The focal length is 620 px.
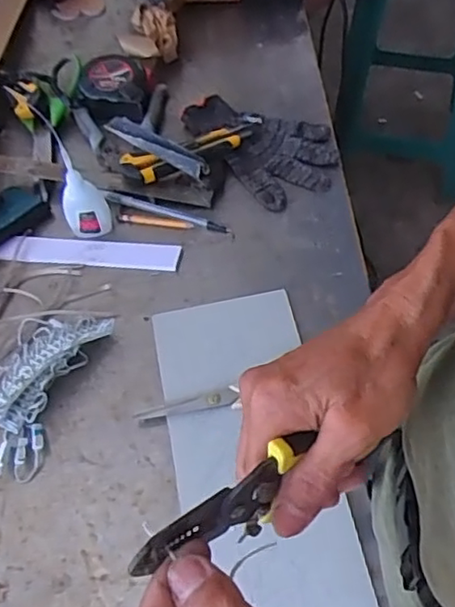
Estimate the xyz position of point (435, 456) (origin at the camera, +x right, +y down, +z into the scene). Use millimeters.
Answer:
(111, 81, 318)

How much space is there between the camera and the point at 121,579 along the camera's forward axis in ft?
1.619

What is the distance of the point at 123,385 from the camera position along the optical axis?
0.598m

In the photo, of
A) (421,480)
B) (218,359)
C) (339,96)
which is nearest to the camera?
(421,480)

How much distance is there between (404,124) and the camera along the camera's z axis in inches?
76.06

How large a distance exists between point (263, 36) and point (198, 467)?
0.630 meters

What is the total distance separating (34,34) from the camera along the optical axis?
2.938ft

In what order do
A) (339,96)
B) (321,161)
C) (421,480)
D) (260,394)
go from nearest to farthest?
(260,394), (421,480), (321,161), (339,96)

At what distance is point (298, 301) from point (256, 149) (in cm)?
21.5

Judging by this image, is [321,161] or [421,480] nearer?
[421,480]

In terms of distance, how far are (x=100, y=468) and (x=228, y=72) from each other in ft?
1.791

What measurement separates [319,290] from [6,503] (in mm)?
354

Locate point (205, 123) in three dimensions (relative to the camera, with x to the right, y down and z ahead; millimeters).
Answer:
(-24, -215, 762)

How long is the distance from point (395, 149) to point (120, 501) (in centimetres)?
134.9

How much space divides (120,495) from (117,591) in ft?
0.257

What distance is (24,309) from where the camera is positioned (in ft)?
2.121

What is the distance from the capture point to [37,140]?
2.572ft

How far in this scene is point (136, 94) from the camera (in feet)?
2.519

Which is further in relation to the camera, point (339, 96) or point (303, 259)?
point (339, 96)

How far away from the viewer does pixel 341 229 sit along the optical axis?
0.686 meters

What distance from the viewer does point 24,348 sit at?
1.993 feet

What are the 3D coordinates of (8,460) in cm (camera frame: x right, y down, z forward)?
(-19.2, 13.9, 55.8)

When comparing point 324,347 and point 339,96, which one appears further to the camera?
point 339,96
